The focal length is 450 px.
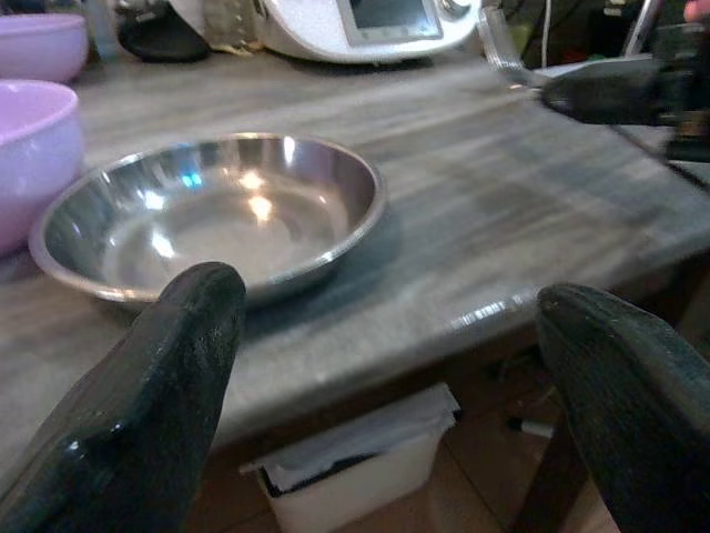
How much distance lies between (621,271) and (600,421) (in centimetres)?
16.4

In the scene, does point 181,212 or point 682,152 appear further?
point 181,212

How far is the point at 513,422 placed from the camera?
940 millimetres

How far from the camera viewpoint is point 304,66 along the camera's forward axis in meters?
0.557

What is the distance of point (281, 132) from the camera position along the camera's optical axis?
1.205 ft

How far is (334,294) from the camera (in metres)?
0.202

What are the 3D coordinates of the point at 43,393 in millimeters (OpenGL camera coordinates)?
(-113, -46, -161)

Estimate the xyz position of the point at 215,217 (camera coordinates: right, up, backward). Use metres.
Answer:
(-0.079, 0.027, -0.250)

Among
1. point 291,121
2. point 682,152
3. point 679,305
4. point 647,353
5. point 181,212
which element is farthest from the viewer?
point 291,121

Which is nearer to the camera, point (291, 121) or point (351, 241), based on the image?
point (351, 241)

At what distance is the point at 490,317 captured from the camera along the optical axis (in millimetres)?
191

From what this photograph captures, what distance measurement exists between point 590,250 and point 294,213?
15.5 centimetres

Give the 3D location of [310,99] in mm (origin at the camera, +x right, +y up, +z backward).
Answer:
(-47, 163, -442)

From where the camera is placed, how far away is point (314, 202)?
0.832ft

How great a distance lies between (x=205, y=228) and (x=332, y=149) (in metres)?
0.083

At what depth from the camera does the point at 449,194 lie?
0.898 feet

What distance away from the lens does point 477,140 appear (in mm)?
344

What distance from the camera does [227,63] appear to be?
579 mm

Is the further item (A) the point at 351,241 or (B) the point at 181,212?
(B) the point at 181,212

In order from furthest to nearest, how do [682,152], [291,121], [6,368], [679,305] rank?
[291,121] > [679,305] > [682,152] > [6,368]

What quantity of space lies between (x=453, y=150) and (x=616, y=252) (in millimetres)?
145

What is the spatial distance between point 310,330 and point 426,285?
0.058m
